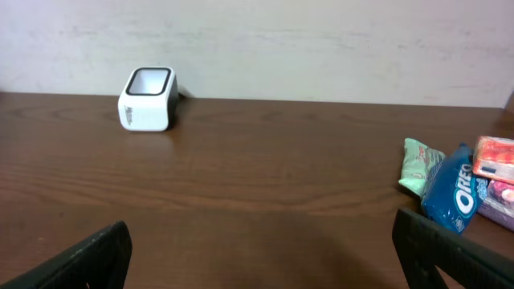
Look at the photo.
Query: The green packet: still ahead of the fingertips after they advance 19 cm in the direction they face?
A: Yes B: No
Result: A
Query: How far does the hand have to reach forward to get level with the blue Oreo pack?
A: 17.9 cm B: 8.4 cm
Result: A
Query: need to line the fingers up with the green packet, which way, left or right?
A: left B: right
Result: B
